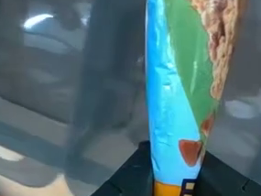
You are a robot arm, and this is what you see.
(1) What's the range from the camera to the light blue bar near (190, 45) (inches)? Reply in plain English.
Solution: Along the camera's viewing axis, the light blue bar near (190, 45) is 2.9 inches out.
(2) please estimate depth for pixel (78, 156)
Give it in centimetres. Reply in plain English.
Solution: The estimated depth of pixel (78, 156) from the camera is 26.9 centimetres.
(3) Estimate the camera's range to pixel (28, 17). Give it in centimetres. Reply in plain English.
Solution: Relative to the camera, pixel (28, 17) sits at a depth of 25.6 centimetres.
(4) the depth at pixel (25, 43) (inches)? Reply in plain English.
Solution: From where the picture was taken, pixel (25, 43) is about 10.3 inches away.
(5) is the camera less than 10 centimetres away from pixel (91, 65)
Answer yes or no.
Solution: no
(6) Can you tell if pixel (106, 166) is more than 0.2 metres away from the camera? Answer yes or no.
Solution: yes
